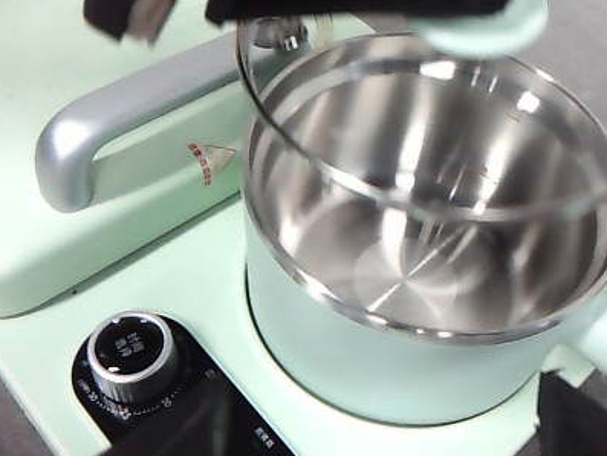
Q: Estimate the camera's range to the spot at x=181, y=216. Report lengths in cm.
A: 34.3 centimetres
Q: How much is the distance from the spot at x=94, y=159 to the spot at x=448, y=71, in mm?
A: 165 millimetres
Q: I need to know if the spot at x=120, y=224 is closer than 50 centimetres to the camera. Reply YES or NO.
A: YES
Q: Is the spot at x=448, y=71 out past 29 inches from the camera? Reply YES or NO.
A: NO
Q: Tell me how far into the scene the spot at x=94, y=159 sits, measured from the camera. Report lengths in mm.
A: 323 millimetres
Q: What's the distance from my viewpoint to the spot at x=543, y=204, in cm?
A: 28.1 centimetres
